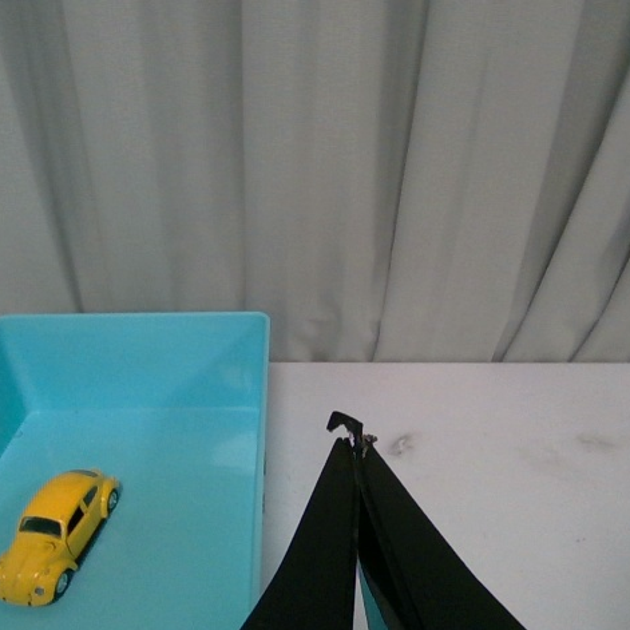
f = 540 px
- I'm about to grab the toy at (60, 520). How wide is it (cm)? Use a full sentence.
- The toy at (60, 520) is roughly 4.5 cm across.
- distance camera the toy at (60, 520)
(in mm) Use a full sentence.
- Looking through the camera, the toy at (60, 520) is about 342 mm away.
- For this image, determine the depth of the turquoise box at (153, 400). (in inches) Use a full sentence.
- The turquoise box at (153, 400) appears at a camera distance of 20.0 in.
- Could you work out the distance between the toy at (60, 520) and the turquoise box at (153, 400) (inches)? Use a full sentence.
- The direct distance between the toy at (60, 520) and the turquoise box at (153, 400) works out to 6.9 in.
